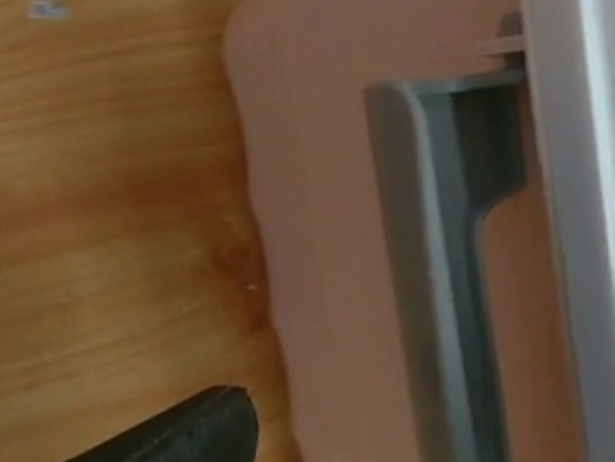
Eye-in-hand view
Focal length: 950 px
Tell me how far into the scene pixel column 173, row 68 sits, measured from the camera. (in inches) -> 10.1 in
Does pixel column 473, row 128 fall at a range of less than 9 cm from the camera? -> no
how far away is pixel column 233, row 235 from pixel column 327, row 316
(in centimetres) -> 4.7 cm
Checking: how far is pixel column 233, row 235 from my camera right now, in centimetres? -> 26.6 cm
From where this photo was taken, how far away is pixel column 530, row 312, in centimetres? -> 15.4 cm
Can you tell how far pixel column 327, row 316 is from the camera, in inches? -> 9.1 in
